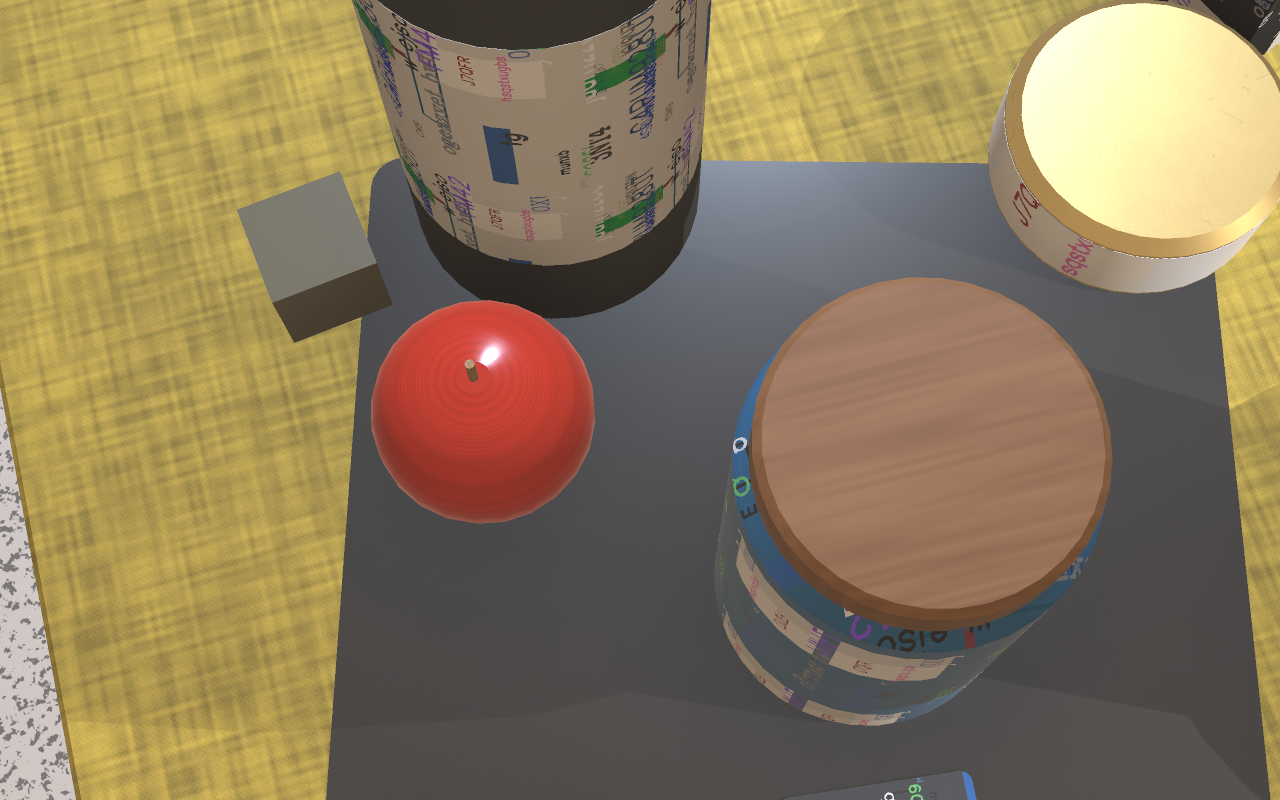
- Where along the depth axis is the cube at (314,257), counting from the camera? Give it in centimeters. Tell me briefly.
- Estimated at 48.0 centimeters.
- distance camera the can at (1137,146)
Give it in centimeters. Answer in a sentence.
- I'd say 48.6 centimeters.
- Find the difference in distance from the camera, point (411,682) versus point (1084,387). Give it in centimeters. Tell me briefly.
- About 11.5 centimeters.
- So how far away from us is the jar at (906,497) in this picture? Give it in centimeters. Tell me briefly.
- 35.0 centimeters or so.
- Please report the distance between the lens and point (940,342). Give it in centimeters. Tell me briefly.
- 36.1 centimeters or so.
